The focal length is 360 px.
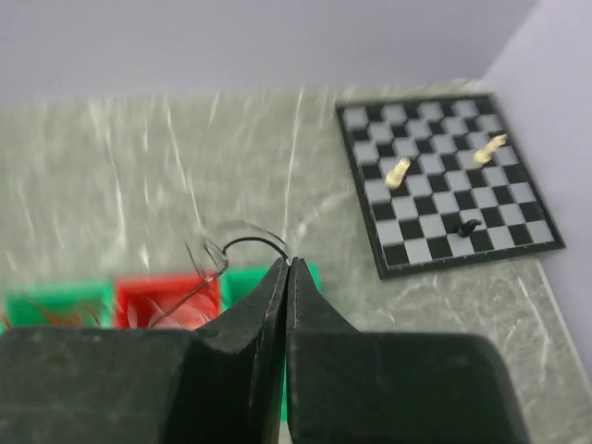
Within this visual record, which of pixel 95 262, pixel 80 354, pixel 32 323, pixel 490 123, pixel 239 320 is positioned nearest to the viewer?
pixel 80 354

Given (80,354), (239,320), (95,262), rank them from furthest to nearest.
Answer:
(95,262) → (239,320) → (80,354)

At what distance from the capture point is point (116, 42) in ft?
1.73

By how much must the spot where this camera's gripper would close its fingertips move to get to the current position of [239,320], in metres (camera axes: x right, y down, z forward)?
(-0.009, 0.004, -0.066)

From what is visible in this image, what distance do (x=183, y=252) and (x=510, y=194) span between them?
53.5cm

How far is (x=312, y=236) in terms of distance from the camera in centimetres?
56.3

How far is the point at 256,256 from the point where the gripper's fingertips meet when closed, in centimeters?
39.9

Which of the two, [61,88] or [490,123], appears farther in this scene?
[490,123]

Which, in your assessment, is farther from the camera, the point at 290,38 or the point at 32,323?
the point at 290,38

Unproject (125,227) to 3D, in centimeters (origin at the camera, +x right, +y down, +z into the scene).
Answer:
(-26.5, 1.0, 53.9)

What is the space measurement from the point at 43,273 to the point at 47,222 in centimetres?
7.8

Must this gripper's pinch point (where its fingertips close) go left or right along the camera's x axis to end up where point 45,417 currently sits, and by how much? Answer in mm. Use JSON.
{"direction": "left", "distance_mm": 16}

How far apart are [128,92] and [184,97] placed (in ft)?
0.30

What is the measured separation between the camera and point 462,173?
61.1cm

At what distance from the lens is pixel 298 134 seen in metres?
0.63

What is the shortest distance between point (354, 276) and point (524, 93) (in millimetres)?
442

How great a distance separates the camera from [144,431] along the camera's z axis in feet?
0.09

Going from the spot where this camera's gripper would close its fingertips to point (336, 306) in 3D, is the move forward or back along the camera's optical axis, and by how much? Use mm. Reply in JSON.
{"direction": "forward", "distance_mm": 374}

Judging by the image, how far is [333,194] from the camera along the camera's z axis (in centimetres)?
59.5

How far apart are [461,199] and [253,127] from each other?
0.37 m

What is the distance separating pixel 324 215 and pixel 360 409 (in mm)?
549

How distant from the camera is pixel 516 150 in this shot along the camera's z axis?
64.5cm

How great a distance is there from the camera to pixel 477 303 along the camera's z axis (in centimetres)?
54.6

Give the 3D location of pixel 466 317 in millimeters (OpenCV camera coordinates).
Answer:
(243, 144, 536)

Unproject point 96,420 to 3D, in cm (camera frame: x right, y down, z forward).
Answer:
(-1.7, 1.6, 2.9)

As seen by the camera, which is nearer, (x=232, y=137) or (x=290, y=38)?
(x=290, y=38)

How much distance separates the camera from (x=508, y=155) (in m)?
0.64
